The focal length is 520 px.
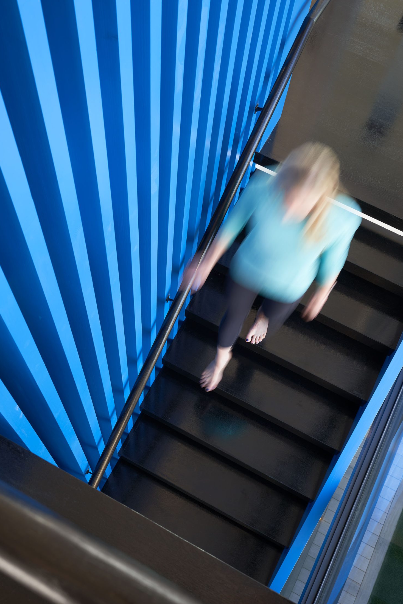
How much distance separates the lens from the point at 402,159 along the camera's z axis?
4.28m

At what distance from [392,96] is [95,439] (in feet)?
13.0

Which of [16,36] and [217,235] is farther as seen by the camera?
[217,235]

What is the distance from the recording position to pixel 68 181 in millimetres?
1456

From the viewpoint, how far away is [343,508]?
4.36 metres

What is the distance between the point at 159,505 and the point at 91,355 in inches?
76.3

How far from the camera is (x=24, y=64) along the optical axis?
3.60 feet

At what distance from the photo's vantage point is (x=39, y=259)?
149 cm

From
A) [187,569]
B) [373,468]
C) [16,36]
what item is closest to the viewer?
[187,569]

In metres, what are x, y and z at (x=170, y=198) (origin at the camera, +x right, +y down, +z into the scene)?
(-0.15, -0.49, 2.44)

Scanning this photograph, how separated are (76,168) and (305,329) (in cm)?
278

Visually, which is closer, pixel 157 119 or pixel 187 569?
pixel 187 569

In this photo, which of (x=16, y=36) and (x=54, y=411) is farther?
(x=54, y=411)

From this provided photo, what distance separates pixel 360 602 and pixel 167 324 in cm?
242

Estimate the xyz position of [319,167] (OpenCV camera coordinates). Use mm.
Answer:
(571, -653, 2524)

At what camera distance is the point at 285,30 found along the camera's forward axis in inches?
148

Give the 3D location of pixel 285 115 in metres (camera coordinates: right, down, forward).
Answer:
(0.70, -1.56, 4.35)

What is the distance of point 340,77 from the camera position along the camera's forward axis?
15.5 ft

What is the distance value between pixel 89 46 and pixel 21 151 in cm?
32

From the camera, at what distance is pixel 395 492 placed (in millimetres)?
3965

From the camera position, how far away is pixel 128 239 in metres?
2.09

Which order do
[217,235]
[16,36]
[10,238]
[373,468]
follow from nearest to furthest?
1. [16,36]
2. [10,238]
3. [217,235]
4. [373,468]

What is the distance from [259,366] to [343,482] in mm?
3285
